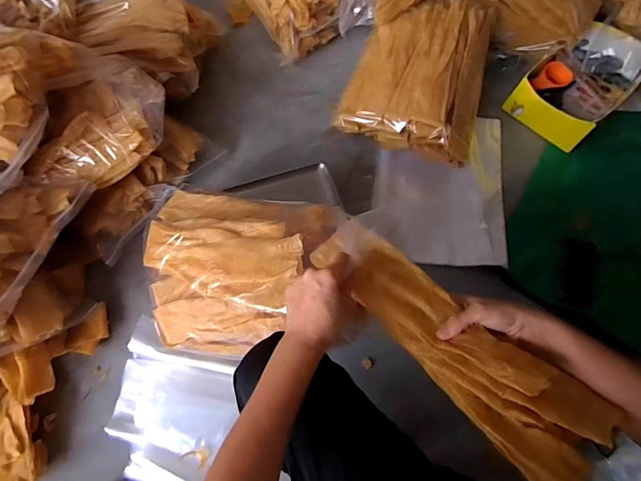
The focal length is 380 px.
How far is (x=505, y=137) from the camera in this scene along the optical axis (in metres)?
1.061

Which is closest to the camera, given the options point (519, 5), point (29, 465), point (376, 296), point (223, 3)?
point (376, 296)

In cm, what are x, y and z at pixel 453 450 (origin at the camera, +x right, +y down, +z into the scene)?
(25.2, 40.2, 73.5)

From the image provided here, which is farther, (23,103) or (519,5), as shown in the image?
(519,5)

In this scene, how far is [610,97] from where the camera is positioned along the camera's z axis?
1091mm

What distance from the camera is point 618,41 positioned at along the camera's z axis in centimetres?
108.1

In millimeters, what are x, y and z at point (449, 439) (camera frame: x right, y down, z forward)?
(248, 387, 746)

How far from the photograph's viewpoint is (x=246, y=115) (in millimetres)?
1033

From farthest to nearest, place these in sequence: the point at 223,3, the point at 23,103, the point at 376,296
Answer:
the point at 223,3
the point at 23,103
the point at 376,296

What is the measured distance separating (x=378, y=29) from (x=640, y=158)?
73.6 centimetres

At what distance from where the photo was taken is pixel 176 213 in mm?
726

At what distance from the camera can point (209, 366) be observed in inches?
31.47

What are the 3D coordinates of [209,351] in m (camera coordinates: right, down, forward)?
(-0.200, 0.199, 0.668)

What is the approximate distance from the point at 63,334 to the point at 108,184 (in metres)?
0.341

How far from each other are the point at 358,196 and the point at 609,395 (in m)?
0.642

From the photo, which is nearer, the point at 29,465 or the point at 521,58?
the point at 29,465

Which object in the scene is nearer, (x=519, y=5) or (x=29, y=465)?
(x=29, y=465)

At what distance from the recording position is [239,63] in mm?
1116

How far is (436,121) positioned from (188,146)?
58.4 centimetres

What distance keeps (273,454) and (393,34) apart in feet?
3.104

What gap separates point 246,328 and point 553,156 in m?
0.925

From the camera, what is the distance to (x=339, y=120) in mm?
945

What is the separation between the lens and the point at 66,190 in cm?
72.9
